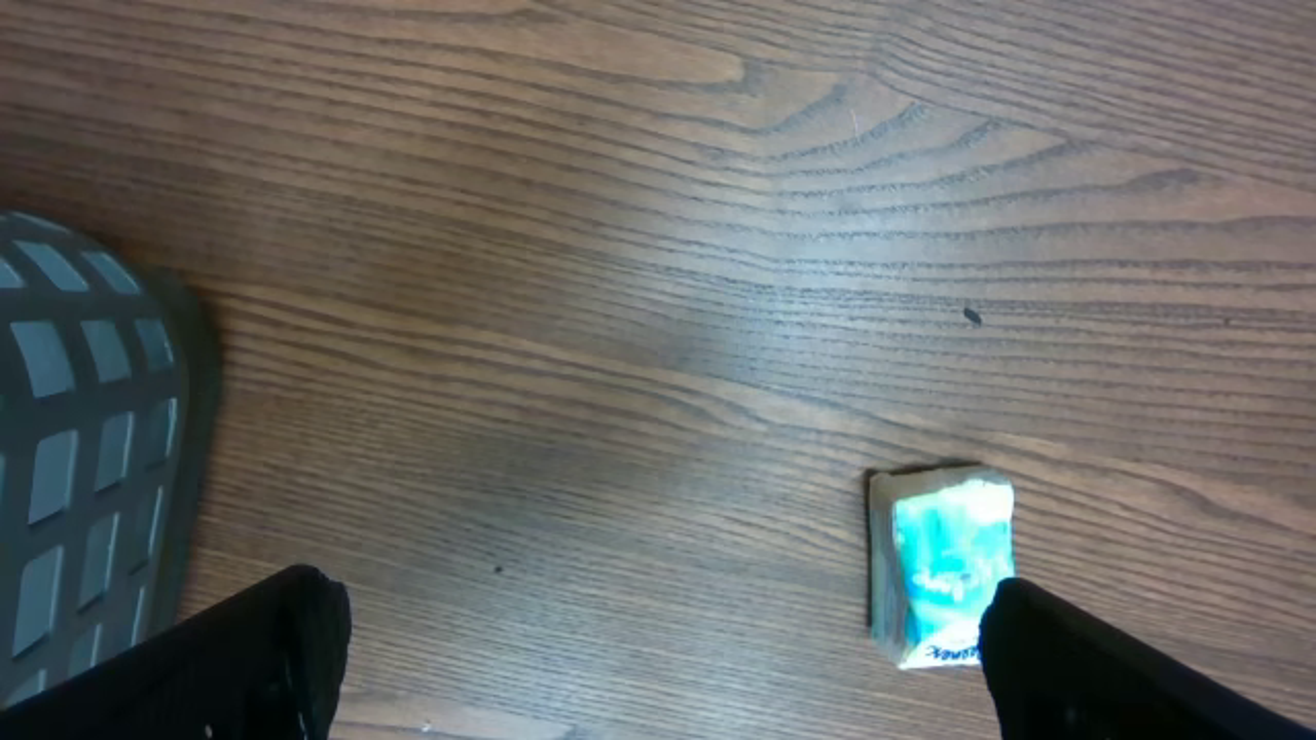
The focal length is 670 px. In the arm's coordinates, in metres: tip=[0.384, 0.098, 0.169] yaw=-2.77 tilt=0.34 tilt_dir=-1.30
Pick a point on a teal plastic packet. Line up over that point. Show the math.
Teal plastic packet: at (938, 510)
Where the gripper would land: (643, 403)
Gap right in the image ≈ 0.111 m
Gap up in the image ≈ -0.036 m
Image right, in the arm's axes = (cos(yaw), sin(yaw)) = (cos(-2.77), sin(-2.77)) = (-0.932, -0.363)
Image up, in the arm's axes = (-sin(yaw), cos(yaw)) = (0.363, -0.932)
Move = gap right × image right + gap up × image up = 0.111 × (-0.932, -0.363) + (-0.036) × (0.363, -0.932) = (-0.117, -0.007) m
New position = tip + move = (0.384, 0.098) + (-0.117, -0.007) = (0.267, 0.091) m
Length of the move = √((-0.117)² + (-0.007)²) = 0.117 m
Lined up before moving (within 0.02 m)? 0.117 ≥ 0.02, so no
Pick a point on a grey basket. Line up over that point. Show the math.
Grey basket: at (107, 338)
Where the gripper would land: (643, 403)
Gap right in the image ≈ -0.151 m
Gap up in the image ≈ 0.031 m
Image right, in the arm's axes = (cos(yaw), sin(yaw)) = (cos(-2.77), sin(-2.77)) = (-0.932, -0.363)
Image up, in the arm's axes = (-sin(yaw), cos(yaw)) = (0.363, -0.932)
Move = gap right × image right + gap up × image up = -0.151 × (-0.932, -0.363) + 0.031 × (0.363, -0.932) = (0.152, 0.026) m
New position = tip + move = (0.384, 0.098) + (0.152, 0.026) = (0.536, 0.124) m
Length of the move = √(0.152² + 0.026²) = 0.154 m
Lined up before moving (within 0.02 m)? 0.154 ≥ 0.02, so no
